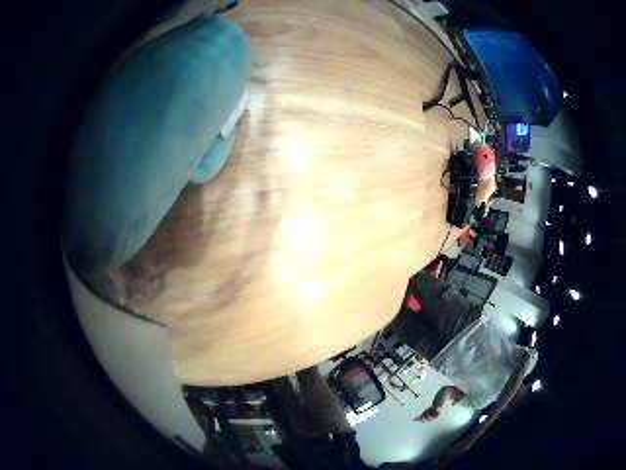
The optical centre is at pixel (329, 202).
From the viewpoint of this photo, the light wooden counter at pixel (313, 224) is 4.2 inches away.
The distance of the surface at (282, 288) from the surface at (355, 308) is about 4.0 inches.
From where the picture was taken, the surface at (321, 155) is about 3.7 inches away.
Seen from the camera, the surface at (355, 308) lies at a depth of 6.2 inches.
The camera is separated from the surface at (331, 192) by 4.1 inches.
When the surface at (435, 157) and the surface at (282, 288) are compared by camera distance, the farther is the surface at (435, 157).
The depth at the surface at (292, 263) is 4.2 inches.
